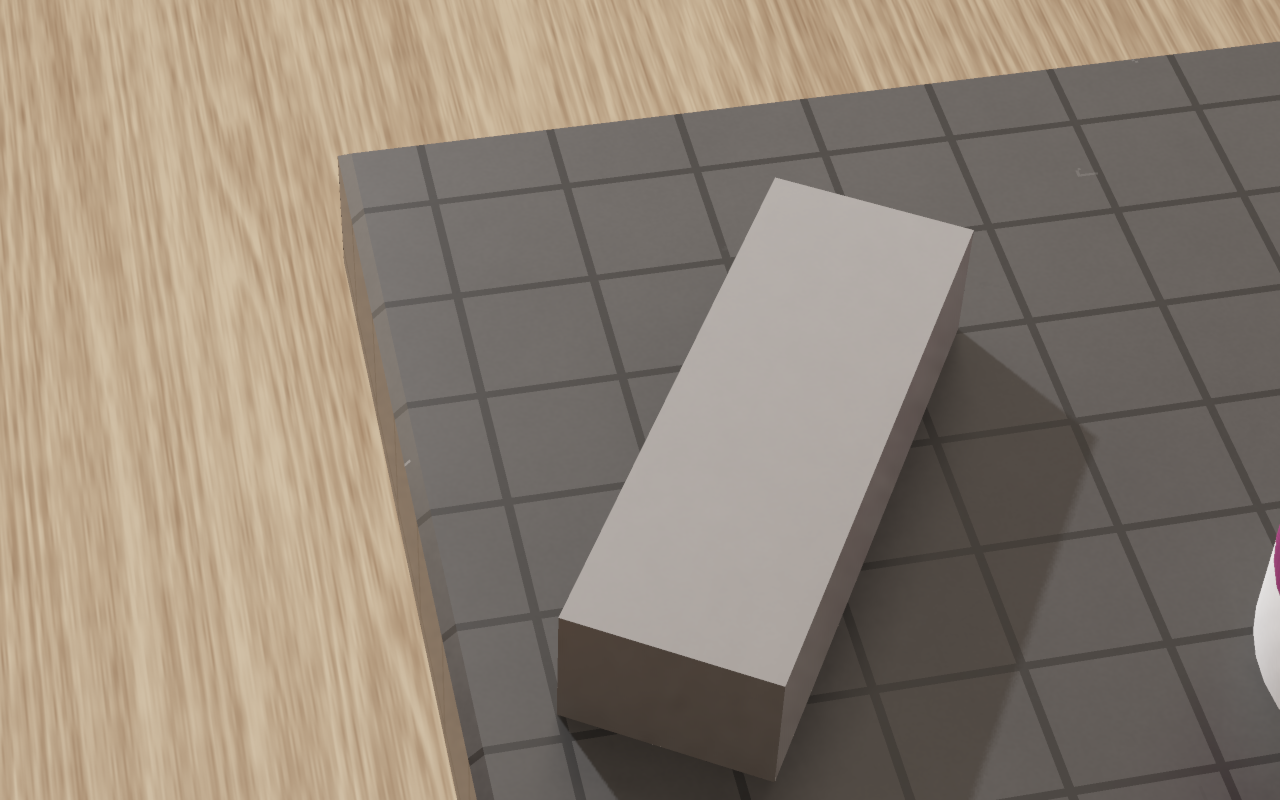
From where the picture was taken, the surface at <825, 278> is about 41.1 cm away.
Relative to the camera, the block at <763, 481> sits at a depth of 38.4 cm.
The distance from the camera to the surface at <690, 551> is 37.5 cm.
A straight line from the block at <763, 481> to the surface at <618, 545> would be 2.3 cm long.
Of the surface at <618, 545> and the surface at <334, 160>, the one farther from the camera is the surface at <334, 160>.
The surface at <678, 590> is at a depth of 37.1 cm.
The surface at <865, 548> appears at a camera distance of 39.9 cm.
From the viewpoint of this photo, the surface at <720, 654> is 36.4 cm away.
